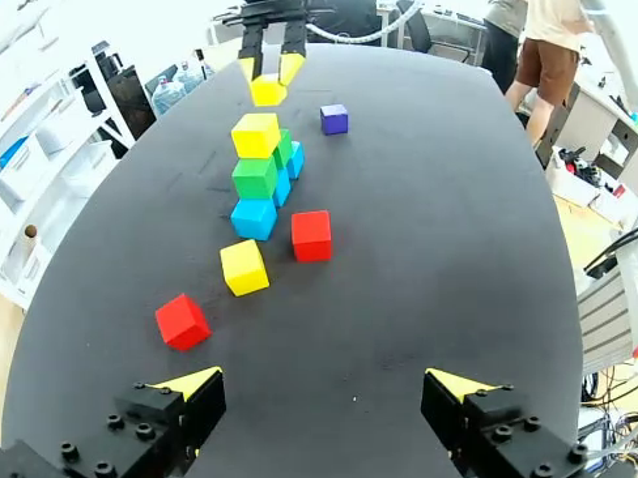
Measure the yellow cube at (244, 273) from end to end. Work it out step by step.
Physical span ≈ 4.1 cm
Endpoints: (235, 244), (250, 291)
Span in the image = sqrt((250 - 235)^2 + (291 - 244)^2) = 49 px
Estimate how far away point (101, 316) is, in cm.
22.3
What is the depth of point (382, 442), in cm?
16.6
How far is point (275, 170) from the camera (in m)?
0.235
